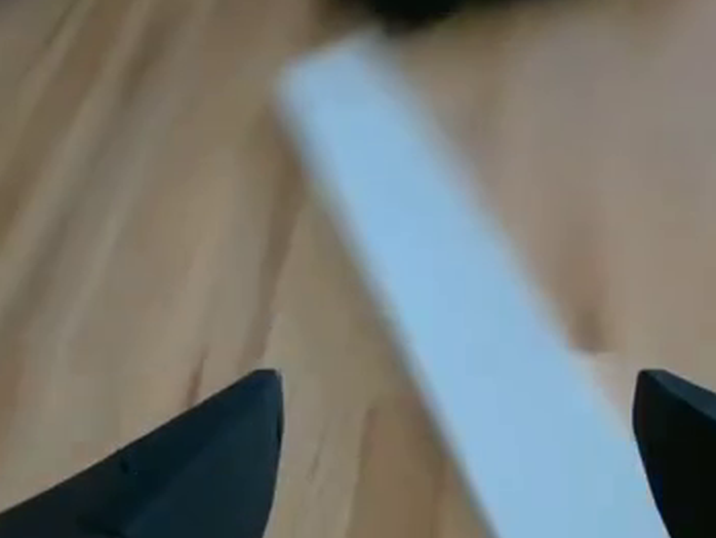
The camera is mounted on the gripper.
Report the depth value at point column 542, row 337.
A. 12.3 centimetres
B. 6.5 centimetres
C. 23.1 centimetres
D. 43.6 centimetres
C. 23.1 centimetres
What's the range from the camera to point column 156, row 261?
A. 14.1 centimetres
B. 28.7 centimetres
B. 28.7 centimetres
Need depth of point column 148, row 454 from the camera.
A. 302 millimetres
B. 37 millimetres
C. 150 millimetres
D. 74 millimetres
D. 74 millimetres
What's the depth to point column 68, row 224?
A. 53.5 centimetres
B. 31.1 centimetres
B. 31.1 centimetres
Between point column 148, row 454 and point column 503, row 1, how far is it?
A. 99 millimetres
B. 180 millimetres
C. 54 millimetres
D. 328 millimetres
D. 328 millimetres
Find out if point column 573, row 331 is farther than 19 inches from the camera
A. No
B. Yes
A. No
